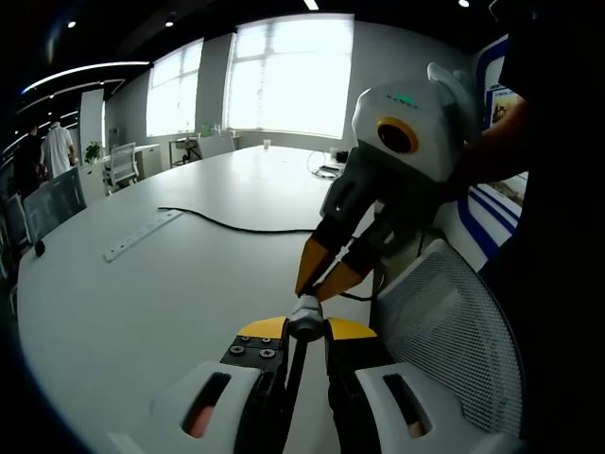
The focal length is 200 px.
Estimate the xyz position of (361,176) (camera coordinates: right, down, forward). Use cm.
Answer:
(4.5, -4.3, 15.3)

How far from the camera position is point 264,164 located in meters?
1.203

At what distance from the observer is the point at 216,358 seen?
211mm

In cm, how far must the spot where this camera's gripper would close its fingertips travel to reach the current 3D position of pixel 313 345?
17.6

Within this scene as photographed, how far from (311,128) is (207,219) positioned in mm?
2229

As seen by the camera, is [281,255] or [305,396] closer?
[305,396]

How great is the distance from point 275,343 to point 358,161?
14.4 centimetres

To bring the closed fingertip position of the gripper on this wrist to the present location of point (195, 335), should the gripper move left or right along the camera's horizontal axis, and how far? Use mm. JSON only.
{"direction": "left", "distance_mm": 168}

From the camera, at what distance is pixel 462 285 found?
0.187 m

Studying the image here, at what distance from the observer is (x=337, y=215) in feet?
0.516

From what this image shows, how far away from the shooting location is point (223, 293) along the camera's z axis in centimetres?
31.7

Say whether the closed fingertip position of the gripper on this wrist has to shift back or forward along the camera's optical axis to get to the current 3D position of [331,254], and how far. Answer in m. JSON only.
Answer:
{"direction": "forward", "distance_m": 0.041}

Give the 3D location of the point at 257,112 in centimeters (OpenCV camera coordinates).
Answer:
(-67.7, -164.5, 240.1)

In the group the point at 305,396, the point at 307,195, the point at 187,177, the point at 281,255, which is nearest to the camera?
the point at 305,396

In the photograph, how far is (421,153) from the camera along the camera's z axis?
0.099m

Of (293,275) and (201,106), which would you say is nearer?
(293,275)

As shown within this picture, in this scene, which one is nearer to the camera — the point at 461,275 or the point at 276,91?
the point at 461,275

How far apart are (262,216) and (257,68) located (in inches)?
107.59

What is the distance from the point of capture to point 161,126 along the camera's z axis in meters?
2.916

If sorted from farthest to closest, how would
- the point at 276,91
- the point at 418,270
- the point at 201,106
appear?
the point at 201,106 > the point at 276,91 > the point at 418,270

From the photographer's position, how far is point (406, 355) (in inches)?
8.31

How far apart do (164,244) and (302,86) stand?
8.268ft

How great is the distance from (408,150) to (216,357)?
1.014 ft

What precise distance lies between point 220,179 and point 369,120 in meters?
0.891

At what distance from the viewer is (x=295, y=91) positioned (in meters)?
2.134

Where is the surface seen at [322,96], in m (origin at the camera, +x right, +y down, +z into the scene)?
(0.208, -1.652, 2.076)

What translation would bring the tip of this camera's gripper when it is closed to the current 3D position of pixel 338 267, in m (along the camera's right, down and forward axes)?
(0.021, -0.030, 0.032)
